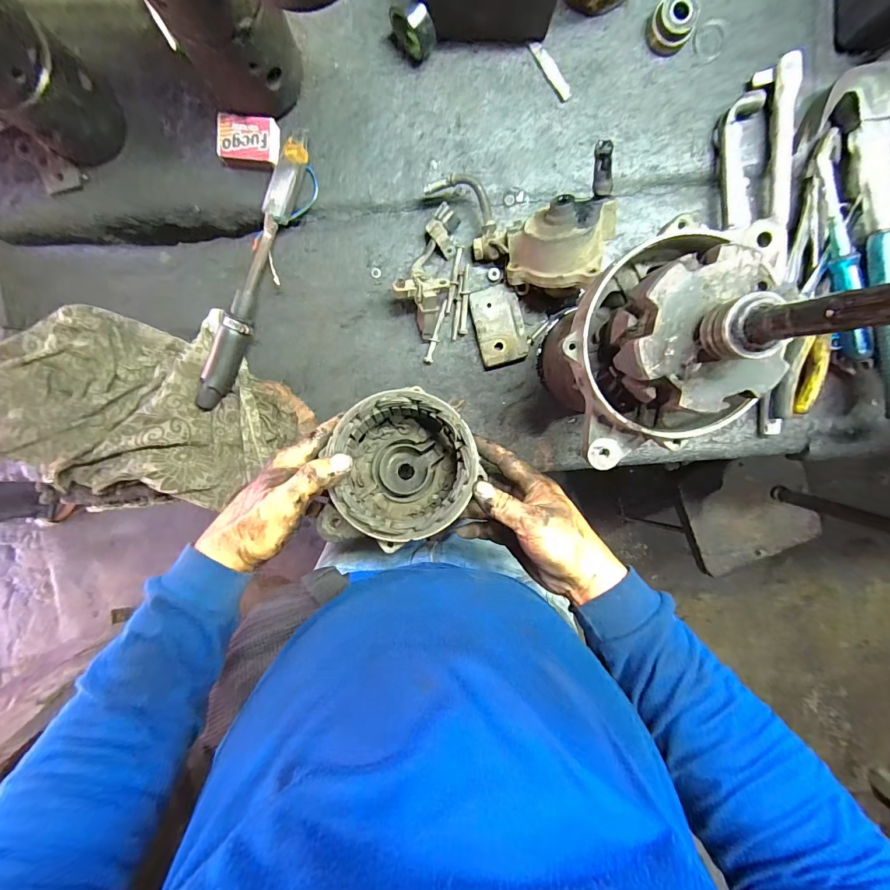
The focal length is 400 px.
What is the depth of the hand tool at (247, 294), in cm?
40.4
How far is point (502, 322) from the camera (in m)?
0.414
